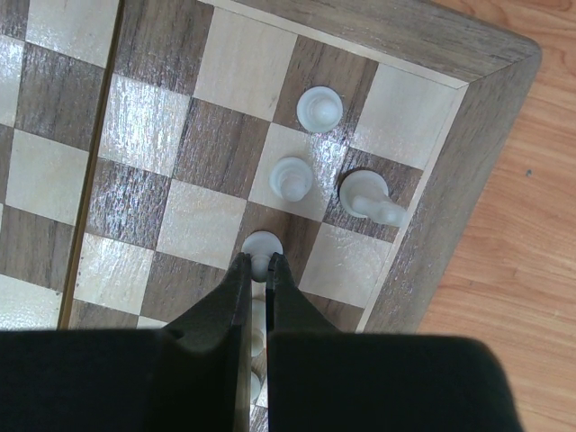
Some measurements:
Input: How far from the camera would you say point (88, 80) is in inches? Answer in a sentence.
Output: That's 5.2 in.
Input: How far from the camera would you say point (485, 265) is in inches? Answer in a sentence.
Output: That's 7.3 in.
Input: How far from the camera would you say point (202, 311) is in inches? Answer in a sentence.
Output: That's 3.5 in.
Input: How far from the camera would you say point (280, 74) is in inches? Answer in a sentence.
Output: That's 5.3 in.
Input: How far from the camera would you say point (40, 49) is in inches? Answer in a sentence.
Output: That's 5.1 in.
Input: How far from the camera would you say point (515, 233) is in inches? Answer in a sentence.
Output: That's 7.1 in.
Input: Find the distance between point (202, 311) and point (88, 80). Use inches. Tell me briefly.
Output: Estimated: 3.8 in.
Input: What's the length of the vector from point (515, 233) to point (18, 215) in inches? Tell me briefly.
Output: Looks like 8.4 in.
